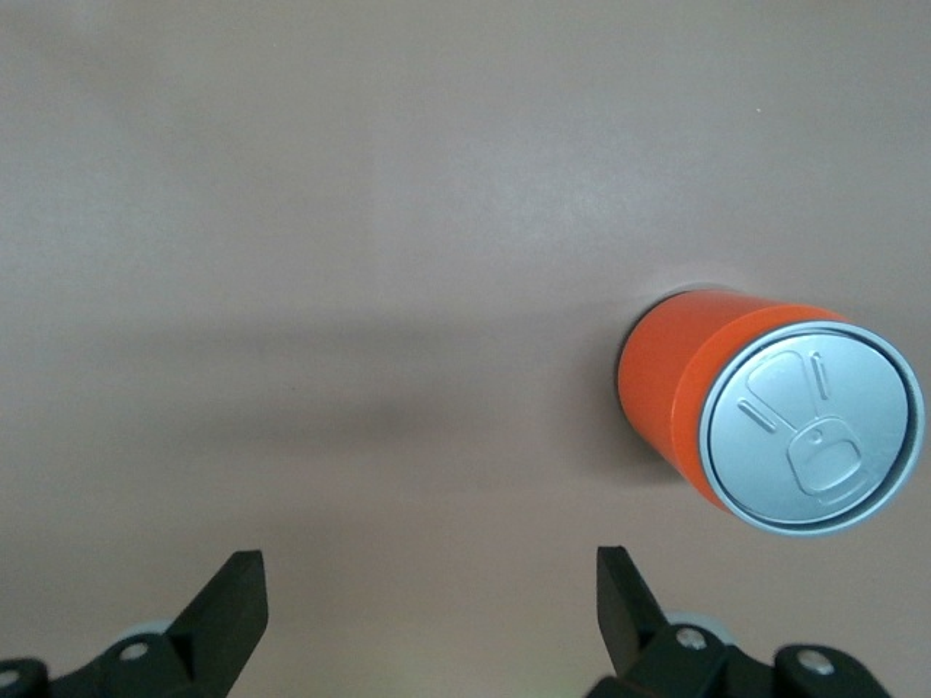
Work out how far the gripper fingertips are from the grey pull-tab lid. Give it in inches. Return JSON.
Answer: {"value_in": 14.1}
